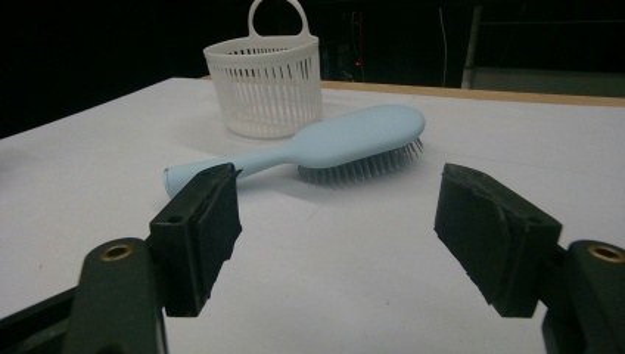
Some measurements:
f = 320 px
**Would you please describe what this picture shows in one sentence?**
A light blue hairbrush lies on a white tabletop in front of a white slotted basket, with two dark gripper fingers in the foreground.

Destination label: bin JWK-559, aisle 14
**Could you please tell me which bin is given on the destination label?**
The bin on the label is JWK-559.

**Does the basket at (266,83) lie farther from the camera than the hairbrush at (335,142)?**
yep

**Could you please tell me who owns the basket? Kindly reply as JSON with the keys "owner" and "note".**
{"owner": null, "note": "I'm sorry, but the photo can't show who owns it."}

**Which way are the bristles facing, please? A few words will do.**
Facing down

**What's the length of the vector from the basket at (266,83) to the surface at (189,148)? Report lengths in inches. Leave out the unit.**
4.8

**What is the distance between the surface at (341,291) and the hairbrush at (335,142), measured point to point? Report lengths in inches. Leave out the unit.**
4.7

